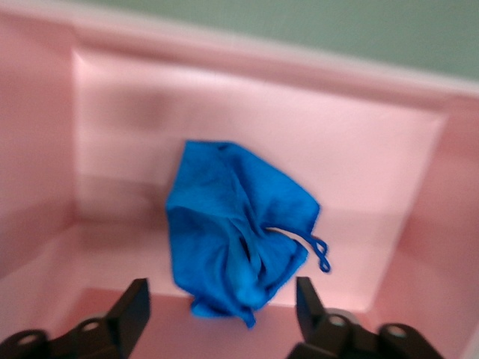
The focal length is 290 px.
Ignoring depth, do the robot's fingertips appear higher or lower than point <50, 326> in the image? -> higher
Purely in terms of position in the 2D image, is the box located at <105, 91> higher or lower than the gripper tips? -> higher
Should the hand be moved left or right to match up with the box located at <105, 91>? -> left
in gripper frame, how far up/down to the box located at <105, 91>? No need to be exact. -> up by 12 centimeters
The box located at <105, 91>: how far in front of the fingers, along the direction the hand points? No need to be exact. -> ~7 centimeters
